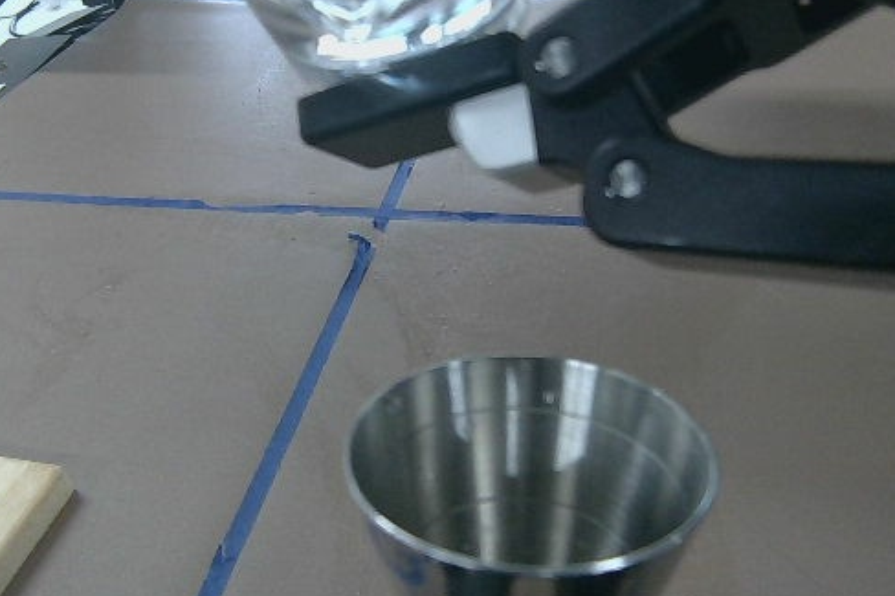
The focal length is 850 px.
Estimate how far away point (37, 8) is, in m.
1.26
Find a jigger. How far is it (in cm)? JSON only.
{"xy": [530, 492], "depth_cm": 19.4}
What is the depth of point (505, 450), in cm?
19.3
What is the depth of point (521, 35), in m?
0.14
